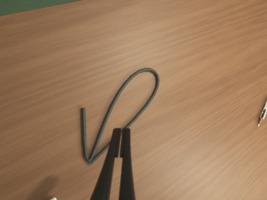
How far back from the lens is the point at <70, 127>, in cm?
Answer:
about 22.7 cm
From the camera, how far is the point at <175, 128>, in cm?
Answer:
about 28.9 cm
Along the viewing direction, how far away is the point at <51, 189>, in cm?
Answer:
about 21.3 cm
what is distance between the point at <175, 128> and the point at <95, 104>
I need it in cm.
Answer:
about 14.1 cm
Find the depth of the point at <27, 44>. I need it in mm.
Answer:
about 215 mm
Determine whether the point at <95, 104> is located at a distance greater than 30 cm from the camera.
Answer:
no
